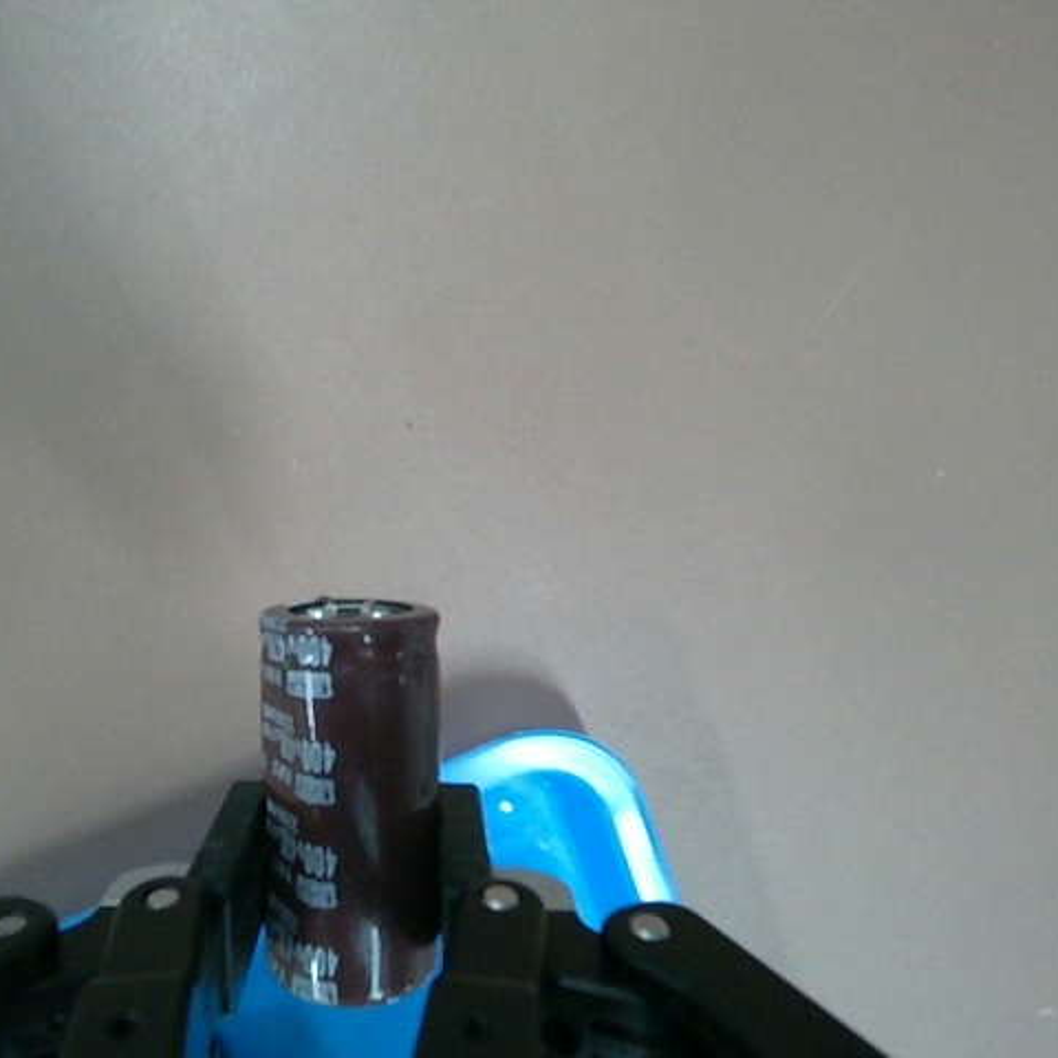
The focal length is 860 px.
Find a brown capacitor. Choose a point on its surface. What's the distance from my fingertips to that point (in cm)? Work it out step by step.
Where the fingertips would meet: pixel (352, 861), depth ≈ 16.4 cm
Brown capacitor: pixel (347, 662), depth ≈ 12.6 cm
Forward = object depth − fingertip depth = 12.6 − 16.4 = -3.8 cm
Right of the fingertips ≈ 0.2 cm
Down from the fingertips ≈ -4.4 cm
Total distance = √(forward² + right² + down²) = √((-3.8)² + 0.2² + (-4.4)²) = 5.8 cm
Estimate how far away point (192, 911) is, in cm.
11.4
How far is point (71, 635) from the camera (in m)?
0.28
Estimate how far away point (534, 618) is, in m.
0.30
